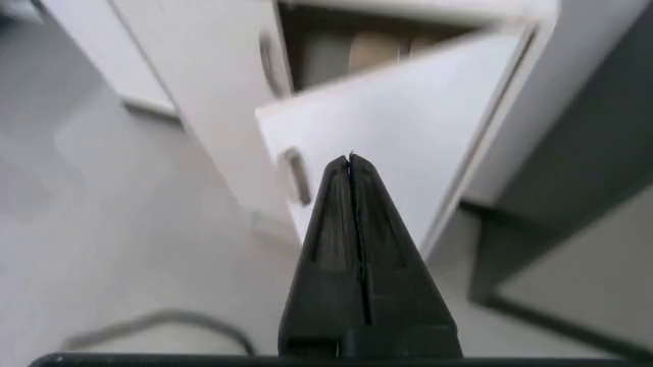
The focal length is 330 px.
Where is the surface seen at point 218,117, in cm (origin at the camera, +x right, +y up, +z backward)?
(-22.2, 13.5, -69.9)

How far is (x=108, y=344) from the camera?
0.985 meters

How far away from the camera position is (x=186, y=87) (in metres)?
0.645

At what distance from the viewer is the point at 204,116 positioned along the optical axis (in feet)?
2.354

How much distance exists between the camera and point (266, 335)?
0.942 meters

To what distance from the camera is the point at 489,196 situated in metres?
1.105

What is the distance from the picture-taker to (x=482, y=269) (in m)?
0.978

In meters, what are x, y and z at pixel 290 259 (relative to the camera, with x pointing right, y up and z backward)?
(-0.106, -0.238, -1.022)

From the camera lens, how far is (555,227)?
628 millimetres

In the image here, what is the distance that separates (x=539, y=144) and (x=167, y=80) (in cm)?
88.5

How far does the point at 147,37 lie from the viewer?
55.6cm

